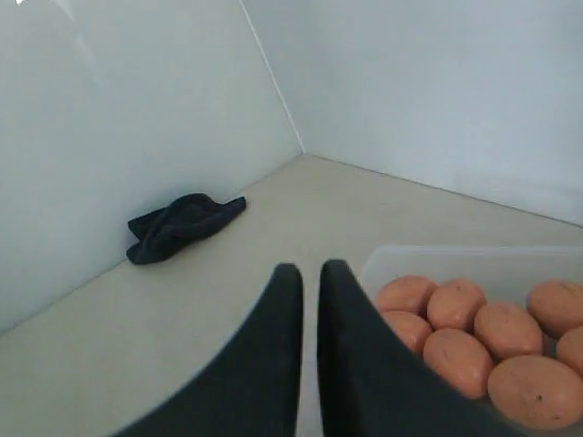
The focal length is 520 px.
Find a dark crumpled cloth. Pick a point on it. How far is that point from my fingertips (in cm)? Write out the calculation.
Where the fingertips would meet: at (307, 298), depth ≈ 12.0 cm
Dark crumpled cloth: at (178, 224), depth ≈ 85.8 cm
Forward = object depth - fingertip depth = 85.8 - 12.0 = 73.8 cm
Right of the fingertips ≈ -21.3 cm
Down from the fingertips ≈ 7.6 cm
Straight-line distance = √(forward² + right² + down²) = √(73.8² + (-21.3)² + 7.6²) = 77.2 cm
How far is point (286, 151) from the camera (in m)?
1.04
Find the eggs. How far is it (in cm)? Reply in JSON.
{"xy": [504, 346], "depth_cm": 36.3}
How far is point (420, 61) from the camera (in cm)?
59.9
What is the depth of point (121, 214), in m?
0.90
